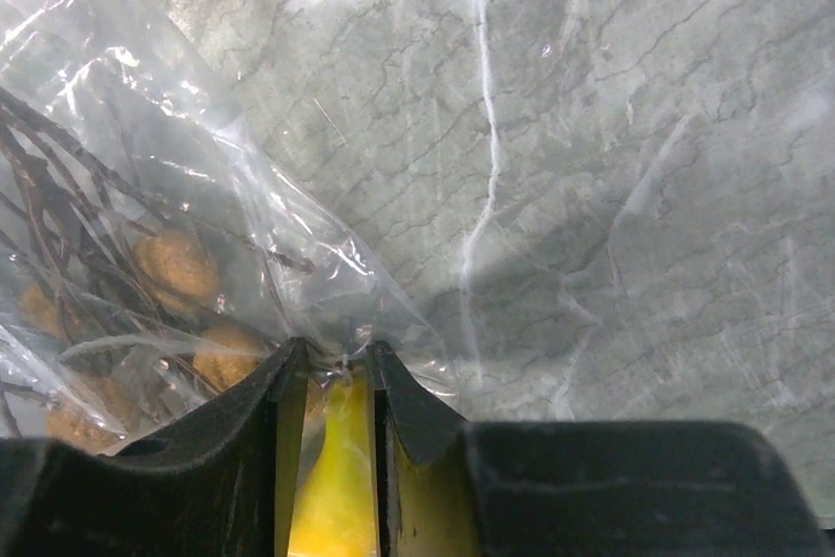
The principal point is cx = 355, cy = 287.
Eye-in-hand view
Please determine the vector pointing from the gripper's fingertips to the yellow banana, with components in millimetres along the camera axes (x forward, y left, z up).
(3, 1, -48)
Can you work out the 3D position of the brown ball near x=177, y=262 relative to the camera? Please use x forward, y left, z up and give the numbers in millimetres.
(152, 52, 7)
